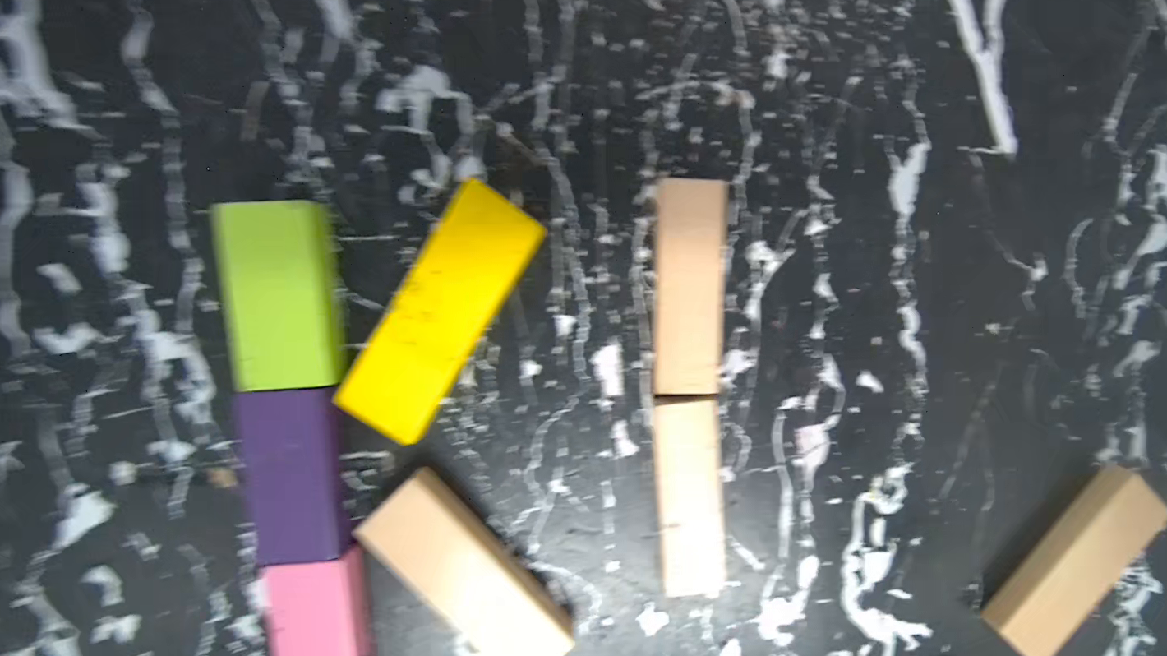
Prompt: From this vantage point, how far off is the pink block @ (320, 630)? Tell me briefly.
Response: Looks like 21.0 cm.

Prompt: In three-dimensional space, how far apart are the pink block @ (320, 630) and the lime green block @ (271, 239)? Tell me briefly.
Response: roughly 13.6 cm

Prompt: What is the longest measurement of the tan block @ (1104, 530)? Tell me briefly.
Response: About 9.0 cm, I think.

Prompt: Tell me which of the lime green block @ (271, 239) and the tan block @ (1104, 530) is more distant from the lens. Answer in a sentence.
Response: I'd go with the tan block.

